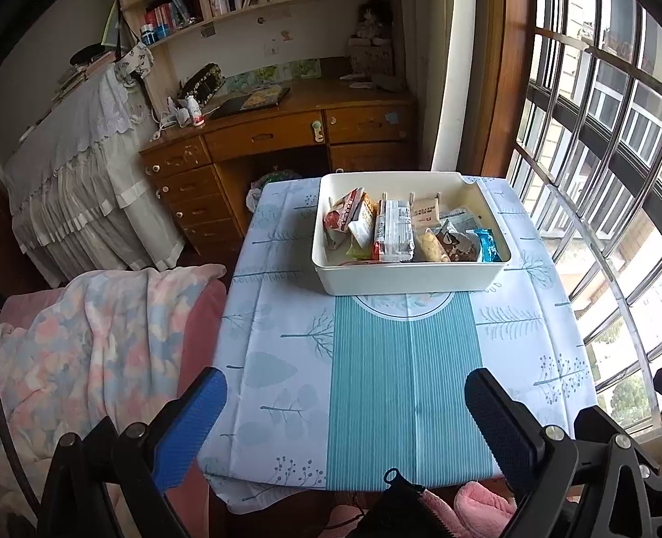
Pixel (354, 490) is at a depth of 11.3 in.
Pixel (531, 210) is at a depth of 35.3 in.
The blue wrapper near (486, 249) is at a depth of 16.0 in.
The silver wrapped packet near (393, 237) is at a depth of 16.4 in.
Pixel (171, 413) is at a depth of 2.9 in.
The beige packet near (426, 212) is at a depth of 20.4 in.
